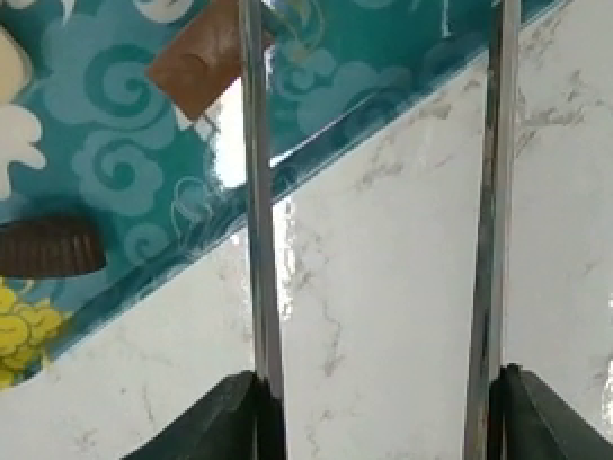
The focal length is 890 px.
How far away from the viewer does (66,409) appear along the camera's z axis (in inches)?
13.20

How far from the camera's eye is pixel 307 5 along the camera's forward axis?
27.3 cm

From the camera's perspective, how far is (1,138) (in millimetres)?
298

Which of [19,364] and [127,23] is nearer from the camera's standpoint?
[127,23]

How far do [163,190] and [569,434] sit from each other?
0.691 ft

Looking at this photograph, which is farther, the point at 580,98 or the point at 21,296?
the point at 21,296

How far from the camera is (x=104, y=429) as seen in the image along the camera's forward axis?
1.105ft

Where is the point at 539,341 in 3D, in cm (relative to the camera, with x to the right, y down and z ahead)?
(8.3, 3.9, 30.6)

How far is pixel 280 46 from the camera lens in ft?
0.91

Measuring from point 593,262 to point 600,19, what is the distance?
0.08 metres

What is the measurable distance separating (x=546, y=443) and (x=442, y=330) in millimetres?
206

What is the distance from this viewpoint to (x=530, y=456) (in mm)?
111

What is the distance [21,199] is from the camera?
0.30 m

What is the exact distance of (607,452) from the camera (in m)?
0.10

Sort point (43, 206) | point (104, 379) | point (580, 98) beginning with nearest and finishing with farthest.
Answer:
point (580, 98) → point (43, 206) → point (104, 379)

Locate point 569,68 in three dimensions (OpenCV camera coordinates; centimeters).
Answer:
(8.3, -5.1, 27.5)

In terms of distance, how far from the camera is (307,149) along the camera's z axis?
0.28 metres

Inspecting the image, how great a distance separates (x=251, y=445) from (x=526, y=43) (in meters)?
0.18

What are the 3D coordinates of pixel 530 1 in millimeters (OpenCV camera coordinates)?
(67, -68, 260)

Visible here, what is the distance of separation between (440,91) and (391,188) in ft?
0.12

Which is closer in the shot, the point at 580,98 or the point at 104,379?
the point at 580,98

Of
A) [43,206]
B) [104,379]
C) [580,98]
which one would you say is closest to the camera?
[580,98]

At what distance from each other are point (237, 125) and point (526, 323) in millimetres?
120
